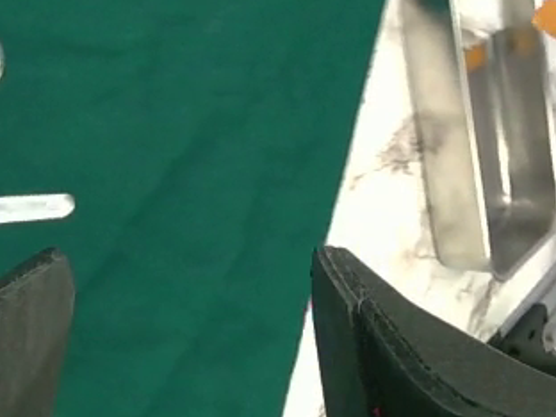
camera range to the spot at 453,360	9 cm
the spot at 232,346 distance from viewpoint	37 cm
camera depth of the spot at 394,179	50 cm
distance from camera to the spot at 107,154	31 cm
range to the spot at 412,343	9 cm
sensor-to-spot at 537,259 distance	72 cm
